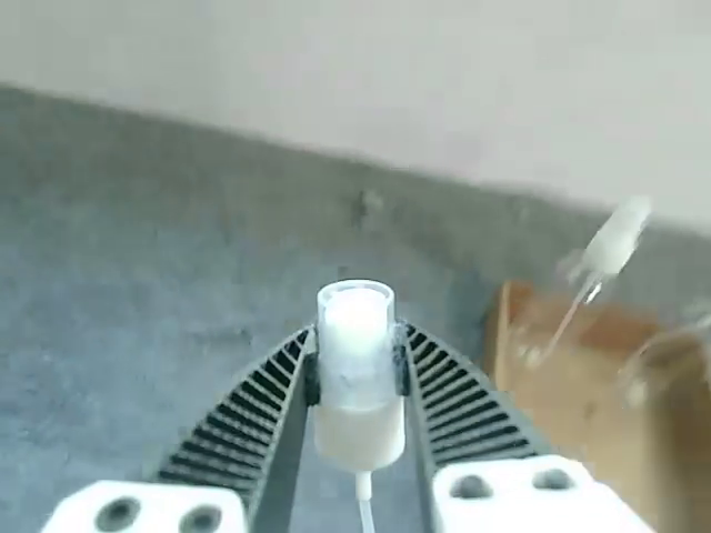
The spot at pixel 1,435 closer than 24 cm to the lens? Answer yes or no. no
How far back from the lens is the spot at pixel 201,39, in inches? Somewhere near 15.8 in.
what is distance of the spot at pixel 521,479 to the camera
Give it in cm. 7.7 cm, roughly.
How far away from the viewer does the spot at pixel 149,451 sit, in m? The camera is 0.301 m from the spot at pixel 149,451.
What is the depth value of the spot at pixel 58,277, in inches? The camera is 14.2 in from the spot at pixel 58,277.
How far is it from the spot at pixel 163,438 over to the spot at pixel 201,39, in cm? Approximately 30.0 cm.
